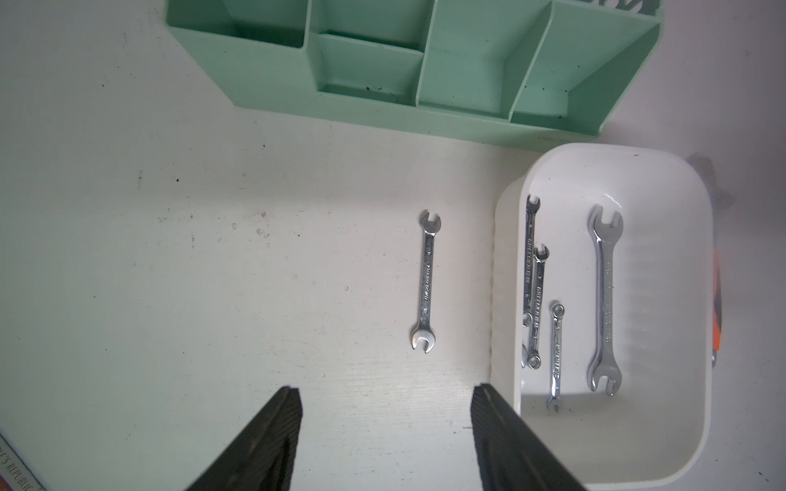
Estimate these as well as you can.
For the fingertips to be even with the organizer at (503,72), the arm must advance 0.22m.
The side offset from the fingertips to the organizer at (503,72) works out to 0.10m to the right.
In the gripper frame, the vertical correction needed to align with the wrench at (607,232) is 0.03m down.
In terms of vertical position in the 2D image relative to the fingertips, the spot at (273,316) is further up.
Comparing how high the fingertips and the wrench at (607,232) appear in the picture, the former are lower.
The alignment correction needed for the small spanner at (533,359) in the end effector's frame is 0.14m to the right and 0.13m down.
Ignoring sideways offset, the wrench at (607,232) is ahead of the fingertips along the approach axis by 0.19m.
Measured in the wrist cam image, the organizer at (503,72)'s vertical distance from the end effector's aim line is 0.10m up.
